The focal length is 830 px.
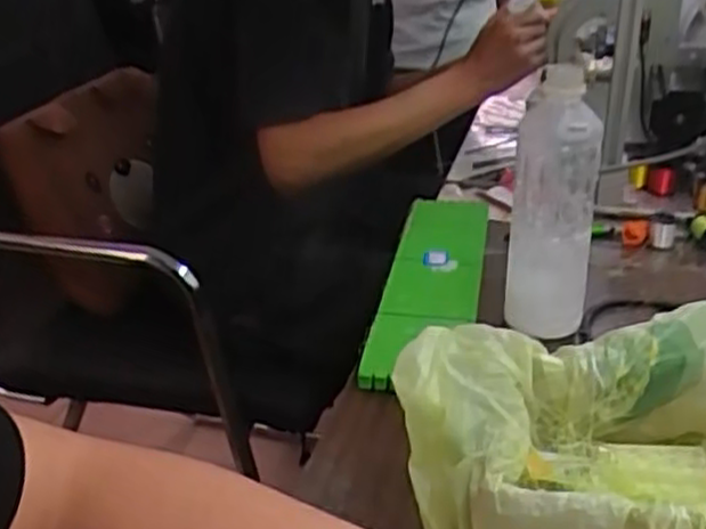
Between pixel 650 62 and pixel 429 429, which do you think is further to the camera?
pixel 650 62

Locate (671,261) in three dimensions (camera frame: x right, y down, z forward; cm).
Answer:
(31.9, -0.3, 83.5)

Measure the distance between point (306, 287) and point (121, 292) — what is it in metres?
0.279

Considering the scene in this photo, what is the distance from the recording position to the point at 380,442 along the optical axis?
59.8 centimetres

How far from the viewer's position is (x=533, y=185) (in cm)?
68.5

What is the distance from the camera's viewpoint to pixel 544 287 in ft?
2.360

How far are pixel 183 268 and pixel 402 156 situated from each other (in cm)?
35.4

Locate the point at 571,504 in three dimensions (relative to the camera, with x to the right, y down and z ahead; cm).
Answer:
(9.6, 10.5, 36.5)

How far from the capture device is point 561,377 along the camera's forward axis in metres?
0.475

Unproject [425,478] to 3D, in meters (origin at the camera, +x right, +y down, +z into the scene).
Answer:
(0.039, 0.115, 0.445)

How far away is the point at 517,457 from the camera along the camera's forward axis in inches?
15.90

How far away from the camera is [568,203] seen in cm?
66.0

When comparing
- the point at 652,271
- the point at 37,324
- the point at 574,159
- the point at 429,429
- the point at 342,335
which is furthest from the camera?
the point at 37,324

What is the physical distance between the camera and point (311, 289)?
1.241 metres

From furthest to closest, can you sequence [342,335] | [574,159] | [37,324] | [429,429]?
[37,324] > [342,335] > [574,159] > [429,429]

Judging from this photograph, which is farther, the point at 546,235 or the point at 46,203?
the point at 46,203

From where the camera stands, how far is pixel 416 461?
0.450 meters

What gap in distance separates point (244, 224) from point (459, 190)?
34.8 centimetres

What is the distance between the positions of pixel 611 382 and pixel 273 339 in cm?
68.6

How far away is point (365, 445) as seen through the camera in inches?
23.89

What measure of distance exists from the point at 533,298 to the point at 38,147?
82.0 centimetres

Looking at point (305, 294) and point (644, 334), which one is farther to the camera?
point (305, 294)

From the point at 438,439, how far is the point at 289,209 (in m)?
0.733
